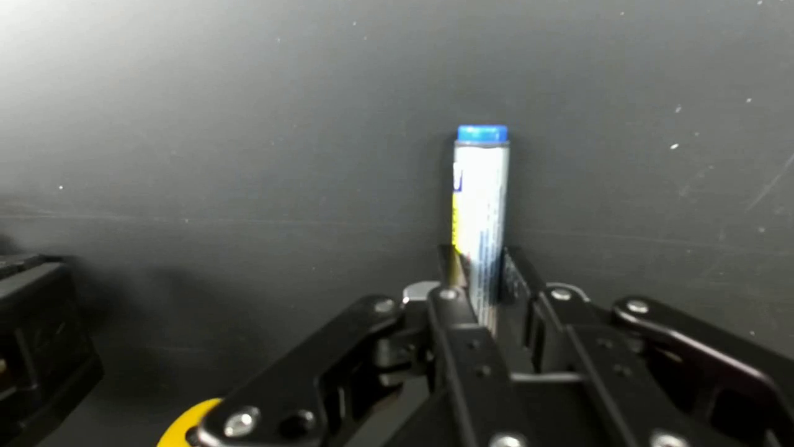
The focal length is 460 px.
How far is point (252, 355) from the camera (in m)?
0.199
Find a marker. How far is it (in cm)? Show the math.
Pixel: (481, 192)
Endpoints: (451, 227), (504, 229)
Size in the image = sqrt((504 - 451)**2 + (229 - 227)**2) = 53 px
Physical size ~ 1.9 cm
Depth = focal length * physical size / size in the image = 460 * 1.9 / 53 = 16.5 cm
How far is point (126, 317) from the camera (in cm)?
19.8
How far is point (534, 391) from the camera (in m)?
0.093
